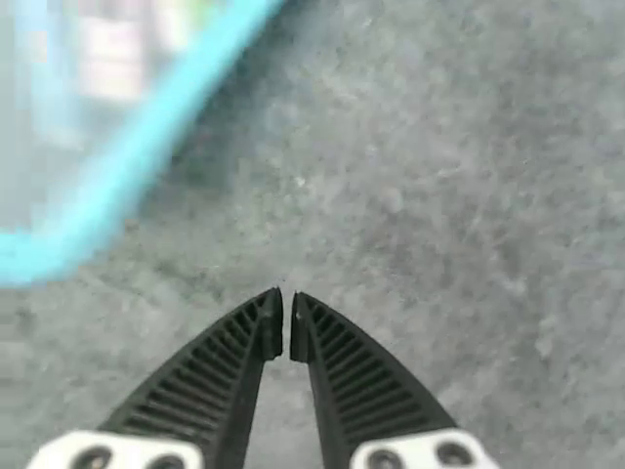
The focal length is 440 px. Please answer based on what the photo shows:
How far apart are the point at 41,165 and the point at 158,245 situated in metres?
0.051

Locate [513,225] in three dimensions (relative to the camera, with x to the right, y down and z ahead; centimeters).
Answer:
(8.3, -0.4, 19.1)

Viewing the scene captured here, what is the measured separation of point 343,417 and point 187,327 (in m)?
0.108

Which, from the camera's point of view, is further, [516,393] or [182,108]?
[516,393]

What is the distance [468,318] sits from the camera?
0.192 m

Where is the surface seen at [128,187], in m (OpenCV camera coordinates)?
(-0.074, -0.018, 0.170)

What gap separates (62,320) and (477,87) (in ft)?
0.627

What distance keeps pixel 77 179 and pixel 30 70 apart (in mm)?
42

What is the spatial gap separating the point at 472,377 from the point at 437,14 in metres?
0.155

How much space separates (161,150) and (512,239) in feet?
0.492

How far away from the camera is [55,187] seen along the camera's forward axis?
0.547 ft

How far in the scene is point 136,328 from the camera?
17.5cm

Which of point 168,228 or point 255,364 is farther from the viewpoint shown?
point 168,228

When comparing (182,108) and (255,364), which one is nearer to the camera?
(255,364)

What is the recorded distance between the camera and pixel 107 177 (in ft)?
0.553

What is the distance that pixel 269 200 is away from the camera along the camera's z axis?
177mm

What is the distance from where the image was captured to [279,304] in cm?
13.0

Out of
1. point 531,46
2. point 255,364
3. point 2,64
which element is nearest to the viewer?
point 255,364

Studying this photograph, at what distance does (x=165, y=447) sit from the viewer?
0.074 m

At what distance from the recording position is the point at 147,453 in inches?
2.85

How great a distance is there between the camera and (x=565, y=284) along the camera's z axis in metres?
0.196

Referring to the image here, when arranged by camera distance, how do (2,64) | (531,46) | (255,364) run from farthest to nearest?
1. (531,46)
2. (2,64)
3. (255,364)

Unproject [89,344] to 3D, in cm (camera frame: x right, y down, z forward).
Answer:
(-9.1, 4.3, 17.4)
